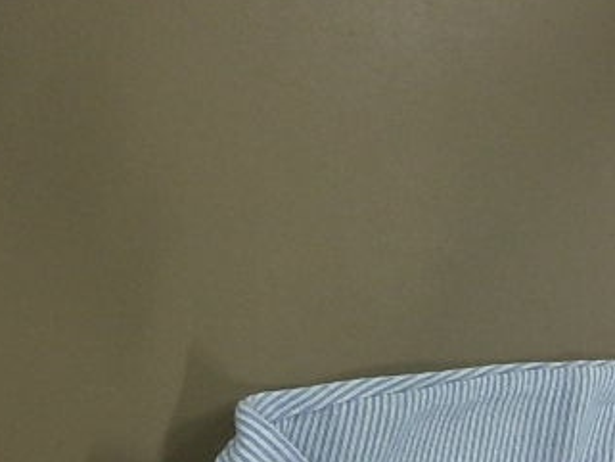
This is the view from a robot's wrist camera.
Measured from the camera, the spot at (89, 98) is 25cm away.
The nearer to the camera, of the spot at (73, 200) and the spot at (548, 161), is the spot at (73, 200).
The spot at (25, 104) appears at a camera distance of 24cm.
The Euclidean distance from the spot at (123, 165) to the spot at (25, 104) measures 3cm.
